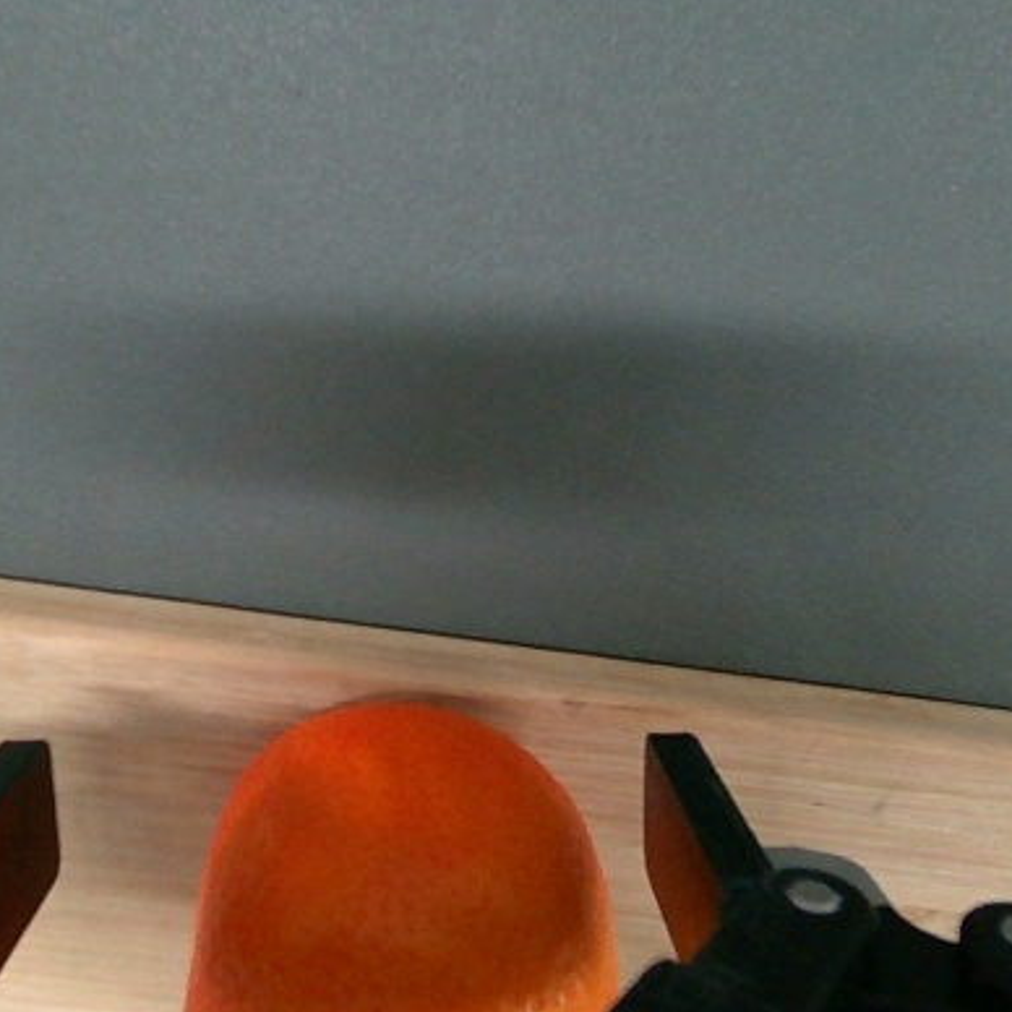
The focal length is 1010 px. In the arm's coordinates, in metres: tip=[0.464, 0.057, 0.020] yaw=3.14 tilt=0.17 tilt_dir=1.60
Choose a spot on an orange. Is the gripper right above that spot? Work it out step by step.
Orange: pixel (405, 864)
Spot straight below the gripper: (353, 802)
Offset right in the picture ~ 0.009 m
Offset up in the picture ~ 0.011 m (measured parallel to the ground, though from here the point appears below the landing spot)
Picture right, in the arm's axes = (cos(yaw), sin(yaw)) = (cos(3.14), sin(3.14)) = (-1.000, 0.002)
Picture up, in the arm's axes = (-sin(yaw), cos(yaw)) = (-0.002, -1.000)
Move = offset right * picture right + offset up * picture up = 0.009 * (-1.000, 0.002) + 0.011 * (-0.002, -1.000) = (-0.009, -0.011) m
New position = tip + move = (0.464, 0.057) + (-0.009, -0.011) = (0.455, 0.046) m
Distance to move = sqrt((-0.009)**2 + (-0.011)**2) = 0.014 m
Lined up (within 0.02 m)? 0.014 < 0.02, so yes
